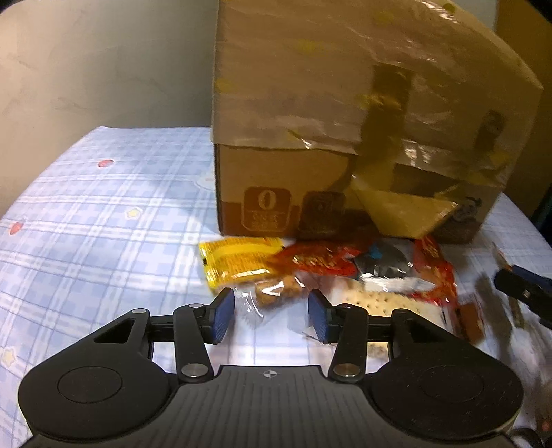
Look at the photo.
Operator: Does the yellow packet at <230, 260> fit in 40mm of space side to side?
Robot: no
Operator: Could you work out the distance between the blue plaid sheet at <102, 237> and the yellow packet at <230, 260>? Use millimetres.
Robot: 129
